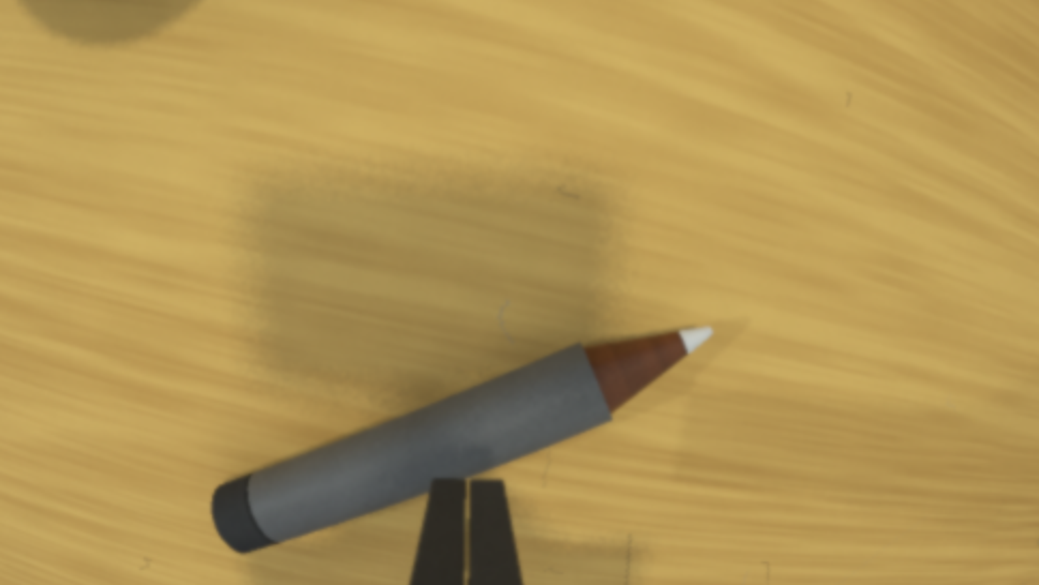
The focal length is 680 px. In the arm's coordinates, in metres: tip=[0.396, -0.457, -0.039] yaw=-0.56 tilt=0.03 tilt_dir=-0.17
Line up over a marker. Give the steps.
Marker: pixel (444, 440)
Spot straight below the gripper: (465, 458)
Gap right in the image ≈ -0.004 m
Gap up in the image ≈ 0.004 m
Image right, in the arm's axes = (cos(yaw), sin(yaw)) = (cos(-0.56), sin(-0.56)) = (0.847, -0.531)
Image up, in the arm's axes = (-sin(yaw), cos(yaw)) = (0.531, 0.847)
Move = gap right · image right + gap up · image up = -0.004 · (0.847, -0.531) + 0.004 · (0.531, 0.847) = (-0.001, 0.006) m
New position = tip + move = (0.396, -0.457) + (-0.001, 0.006) = (0.395, -0.451) m
Distance to move = √((-0.001)² + 0.006²) = 0.006 m
Already lined up (within 0.02 m)? 0.006 < 0.02, so yes
